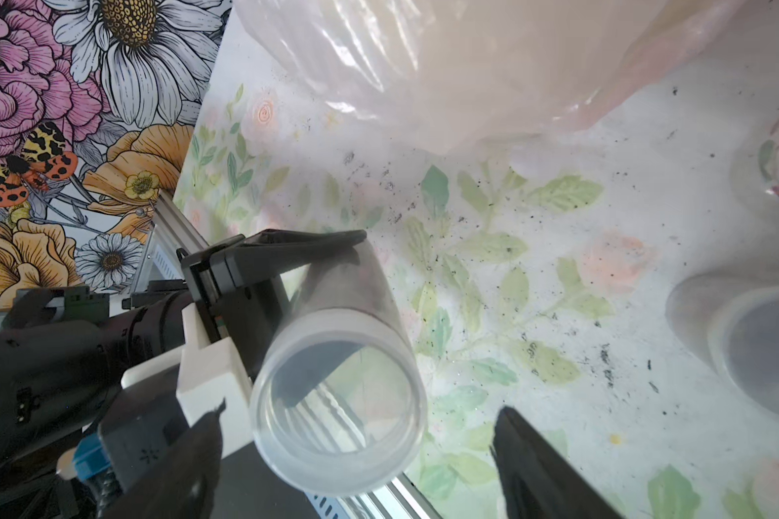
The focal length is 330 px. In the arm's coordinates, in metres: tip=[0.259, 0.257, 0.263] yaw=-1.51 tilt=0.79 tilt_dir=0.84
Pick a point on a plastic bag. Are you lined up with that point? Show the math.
Plastic bag: pixel (377, 3)
Where the gripper would land if lowered vertically: (391, 402)
Gap right in the picture: about 0.009 m (as if seen from straight overhead; perspective puts the point's pixel left of the landing spot)
Gap up in the picture: about 0.112 m
Picture right, in the arm's axes = (cos(yaw), sin(yaw)) = (cos(-1.51), sin(-1.51)) = (0.061, -0.998)
Picture up, in the arm's axes = (-sin(yaw), cos(yaw)) = (0.998, 0.061)
Move = gap right * picture right + gap up * picture up = 0.009 * (0.061, -0.998) + 0.112 * (0.998, 0.061) = (0.112, -0.002) m
Goal = tip + move = (0.259, 0.257) + (0.112, -0.002) = (0.371, 0.255) m
Length of the move = sqrt(0.112^2 + (-0.002)^2) = 0.112 m
Lined up (within 0.02 m)? 0.112 >= 0.02, so no
